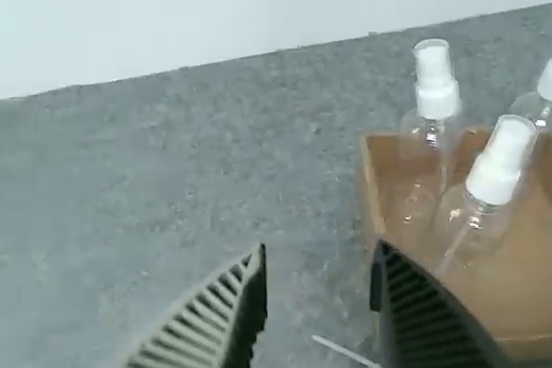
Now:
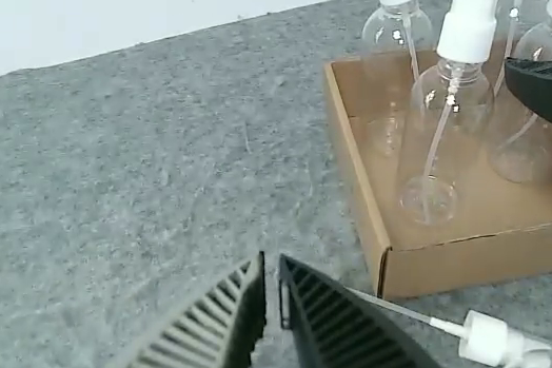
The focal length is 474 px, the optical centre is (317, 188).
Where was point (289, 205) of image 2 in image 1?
[317, 265]
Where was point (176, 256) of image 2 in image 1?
hidden
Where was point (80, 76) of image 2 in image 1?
[126, 100]
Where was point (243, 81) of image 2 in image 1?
[280, 123]
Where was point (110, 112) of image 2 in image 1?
[154, 144]
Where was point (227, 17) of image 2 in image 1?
[265, 42]
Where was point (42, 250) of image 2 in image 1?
[98, 285]
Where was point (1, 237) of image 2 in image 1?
[61, 269]
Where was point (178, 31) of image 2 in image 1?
[218, 53]
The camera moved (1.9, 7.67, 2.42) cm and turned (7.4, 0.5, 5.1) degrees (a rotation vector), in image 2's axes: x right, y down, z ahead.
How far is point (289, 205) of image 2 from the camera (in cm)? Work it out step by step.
Same point in image 1: (317, 265)
Lens distortion: small
Without the rotation = (317, 265) rotated by (-7.4, -0.5, -5.1) degrees = (323, 329)
Parallax in y = 329 − 205 = 124 px
Pixels from centre = 329 − 188 = 141 px
Depth = (focal length × move down − pixels from centre × move ahead) ÷ parallax = (474 × 7.67 − 141 × 2.42) ÷ 124 = (3635.58 − 341.22) ÷ 124 = 3294.36 ÷ 124 = 26.6 cm
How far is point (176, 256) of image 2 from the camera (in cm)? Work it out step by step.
Same point in image 1: hidden, so can't triangulate
Depth ≈ 25.2 cm
